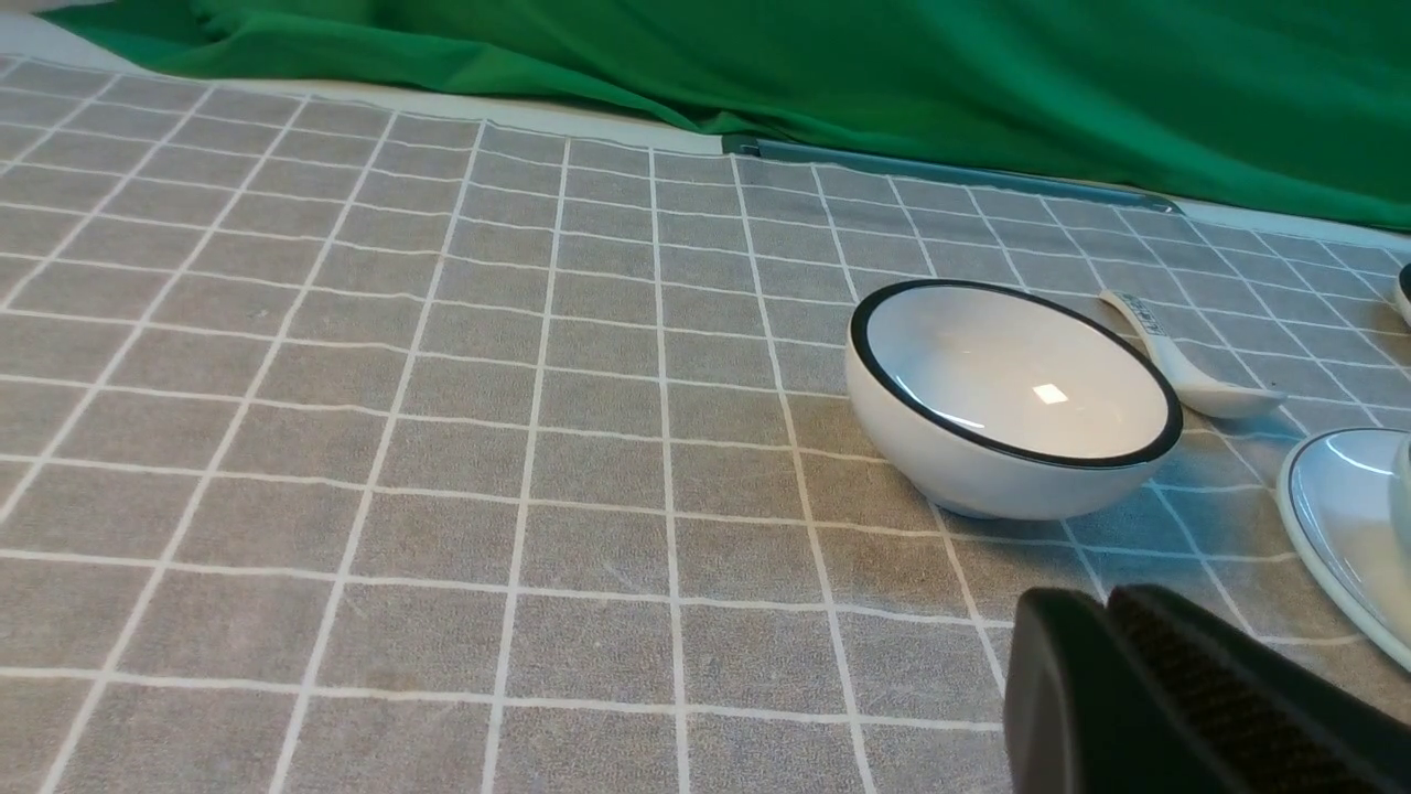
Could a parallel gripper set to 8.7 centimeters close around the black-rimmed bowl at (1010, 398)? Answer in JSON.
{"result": false}
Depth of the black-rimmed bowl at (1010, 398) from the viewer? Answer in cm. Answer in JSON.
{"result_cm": 37.6}
